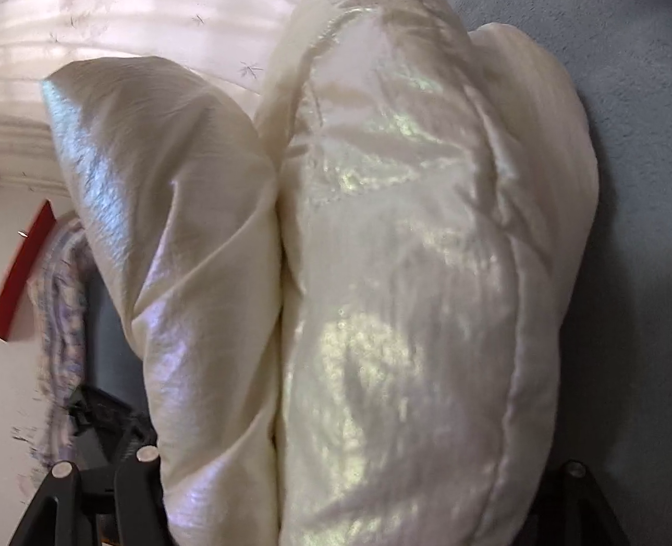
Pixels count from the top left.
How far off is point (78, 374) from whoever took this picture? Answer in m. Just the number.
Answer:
0.522
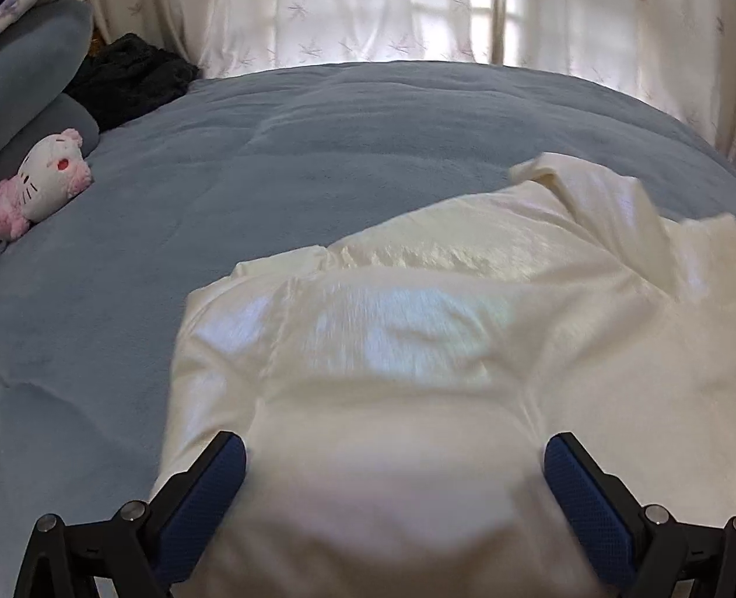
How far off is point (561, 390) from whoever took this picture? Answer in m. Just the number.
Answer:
0.122
